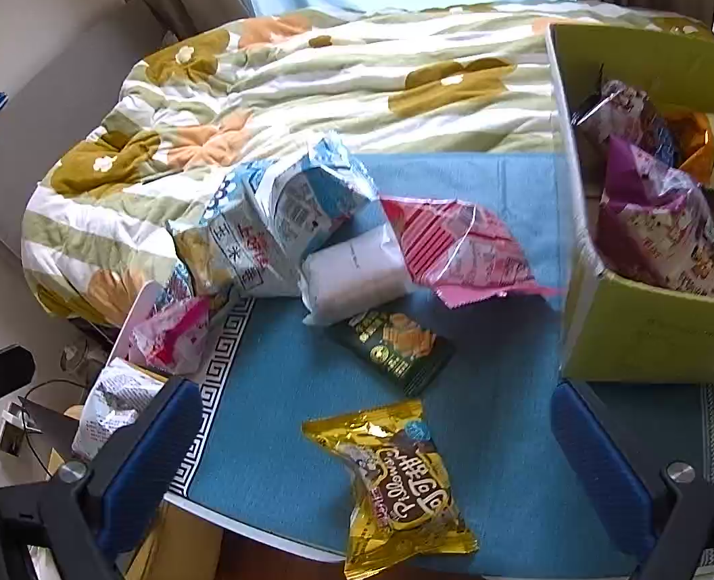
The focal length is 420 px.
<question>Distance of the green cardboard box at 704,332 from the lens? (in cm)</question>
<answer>About 15.8 centimetres</answer>
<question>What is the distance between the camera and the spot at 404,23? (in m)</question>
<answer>About 0.994 metres</answer>
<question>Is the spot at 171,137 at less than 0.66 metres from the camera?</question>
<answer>No</answer>
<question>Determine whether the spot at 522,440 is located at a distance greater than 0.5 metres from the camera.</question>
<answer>No</answer>
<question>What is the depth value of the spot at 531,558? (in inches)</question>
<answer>About 7.9 inches</answer>
